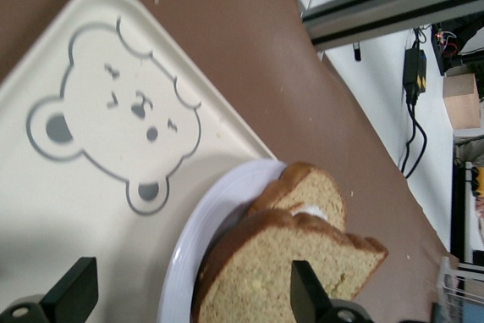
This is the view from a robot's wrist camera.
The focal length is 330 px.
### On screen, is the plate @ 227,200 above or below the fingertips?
Above

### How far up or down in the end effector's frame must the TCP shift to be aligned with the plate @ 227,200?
Up: 21 millimeters

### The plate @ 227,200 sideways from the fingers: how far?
Right: 19 millimeters

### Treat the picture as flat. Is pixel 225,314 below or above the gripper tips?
Below

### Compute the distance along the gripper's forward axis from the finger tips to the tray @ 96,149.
Roughly 37 millimeters

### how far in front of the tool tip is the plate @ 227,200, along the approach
Roughly 80 millimeters

